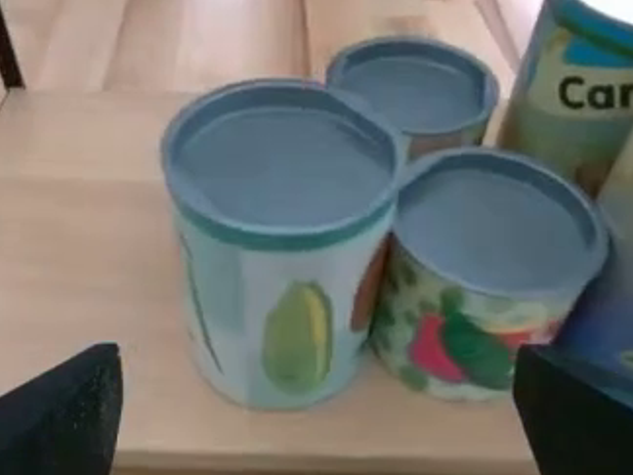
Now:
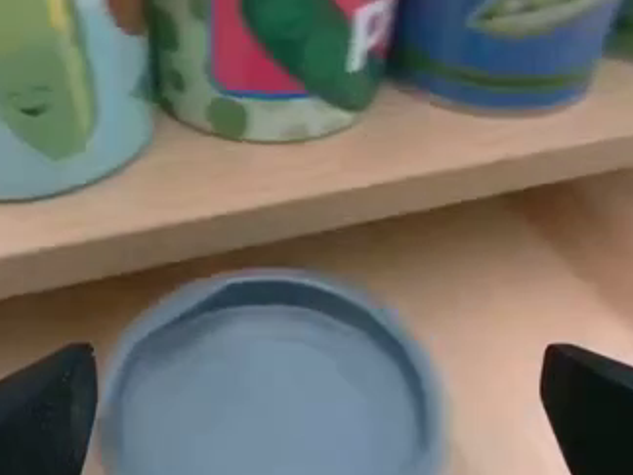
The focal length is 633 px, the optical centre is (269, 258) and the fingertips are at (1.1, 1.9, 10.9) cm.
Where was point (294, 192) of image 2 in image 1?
[442, 451]
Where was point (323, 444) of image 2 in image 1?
out of view
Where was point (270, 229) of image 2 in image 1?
[422, 467]
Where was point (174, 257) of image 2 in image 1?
[356, 470]
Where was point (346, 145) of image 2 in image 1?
[494, 414]
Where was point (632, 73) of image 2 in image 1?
out of view
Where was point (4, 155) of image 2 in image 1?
[262, 389]
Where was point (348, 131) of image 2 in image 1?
[499, 400]
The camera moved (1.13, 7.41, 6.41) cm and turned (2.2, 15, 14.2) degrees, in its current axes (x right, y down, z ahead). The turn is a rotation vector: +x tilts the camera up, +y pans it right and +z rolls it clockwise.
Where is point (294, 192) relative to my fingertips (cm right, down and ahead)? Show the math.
Same point in image 1: (442, 451)
Lens distortion: small
Corrected for the turn = (442, 451) rotated by (-2.2, -15, -14.2) degrees = (318, 442)
Parallax in y = 442 - 192 = 250 px
Pixels from centre = 442 - 258 = 184 px
Depth = (focal length * move down - pixels from centre * move ahead) / parallax = (633 * 7.41 - 184 * 6.41) / 250 = (4690.53 - 1179.44) / 250 = 3511.09 / 250 = 14.0 cm
Right of the camera = (x - centre x) * depth / focal length = (294 - 269) * 14.0 / 633 = 0.6 cm
Down from the camera = (y - centre y) * depth / focal length = (192 - 258) * 14.0 / 633 = -1.5 cm
Offset = (right, down, depth) - fingertips = (0.6, -1.5, 14.0) - (1.1, 1.9, 10.9) = (-0.5, -3.4, 3.1) cm
Between the fingers? no
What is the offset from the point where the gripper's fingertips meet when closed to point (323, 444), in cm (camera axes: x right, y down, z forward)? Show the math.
Same point in image 1: out of view, so can't triangulate
Depth by eye ~ 12.2 cm
Right of the camera = (x - centre x) * depth / focal length = (323 - 269) * 12.2 / 633 = 1.0 cm
Down from the camera = (y - centre y) * depth / focal length = (444 - 258) * 12.2 / 633 = 3.6 cm
Offset = (right, down, depth) - fingertips = (1.0, 3.6, 12.2) - (1.1, 1.9, 10.9) = (-0.1, 1.7, 1.3) cm
Between the fingers? no
